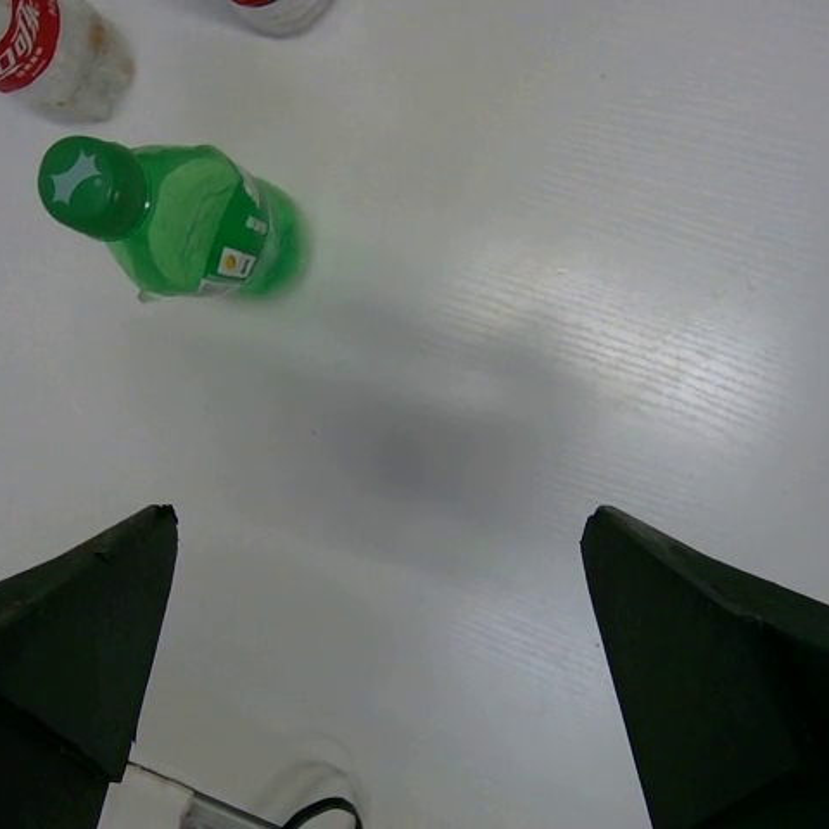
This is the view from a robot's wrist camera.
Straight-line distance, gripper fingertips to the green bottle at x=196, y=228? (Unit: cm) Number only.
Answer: 16.2
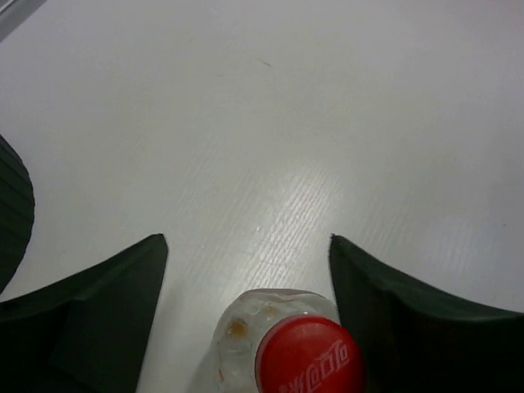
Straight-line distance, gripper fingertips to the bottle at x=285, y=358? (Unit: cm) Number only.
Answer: 5.8
